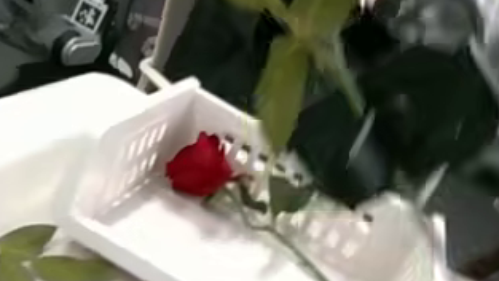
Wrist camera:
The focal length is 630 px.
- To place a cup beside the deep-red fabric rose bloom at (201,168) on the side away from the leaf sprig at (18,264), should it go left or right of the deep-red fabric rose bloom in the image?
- right
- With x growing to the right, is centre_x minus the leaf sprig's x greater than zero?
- yes
